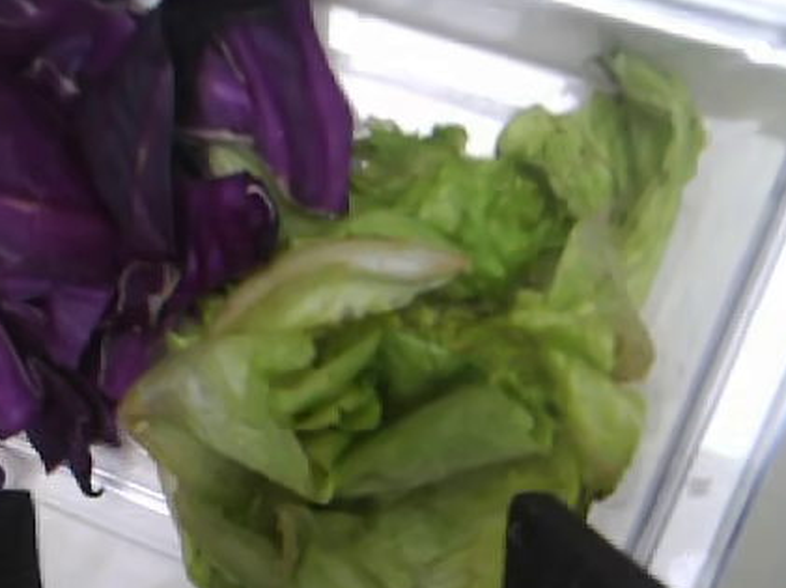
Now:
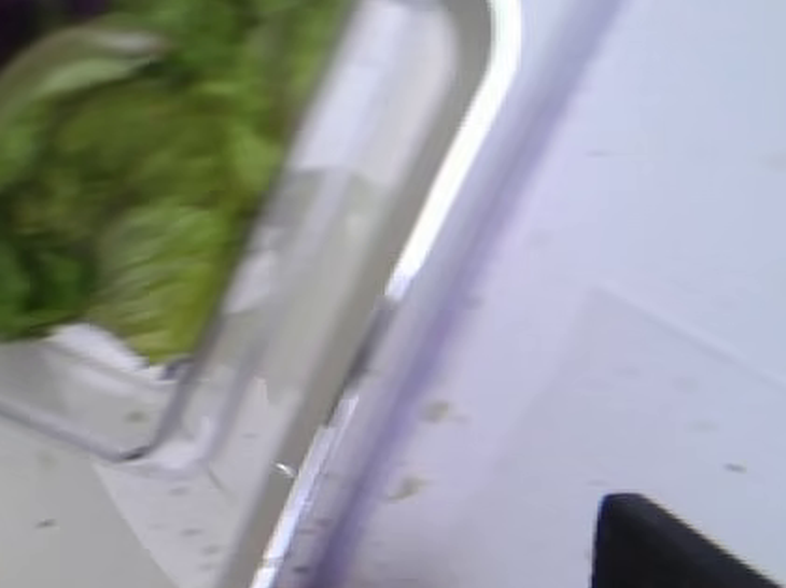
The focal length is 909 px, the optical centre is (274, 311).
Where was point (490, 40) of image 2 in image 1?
out of view
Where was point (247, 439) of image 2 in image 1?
out of view
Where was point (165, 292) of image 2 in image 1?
[466, 558]
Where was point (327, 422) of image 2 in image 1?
out of view
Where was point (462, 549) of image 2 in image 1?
out of view
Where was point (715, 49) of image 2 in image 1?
out of view
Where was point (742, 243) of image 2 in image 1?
out of view
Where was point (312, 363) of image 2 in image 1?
out of view
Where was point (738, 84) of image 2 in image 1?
out of view
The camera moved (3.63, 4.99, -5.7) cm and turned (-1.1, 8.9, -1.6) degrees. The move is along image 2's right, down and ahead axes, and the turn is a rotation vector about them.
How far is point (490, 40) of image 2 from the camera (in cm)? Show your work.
Match in image 1: out of view, so can't triangulate
Estimated depth ≈ 22.3 cm
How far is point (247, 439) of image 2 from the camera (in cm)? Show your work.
Match in image 1: out of view, so can't triangulate
Estimated depth ≈ 25.6 cm
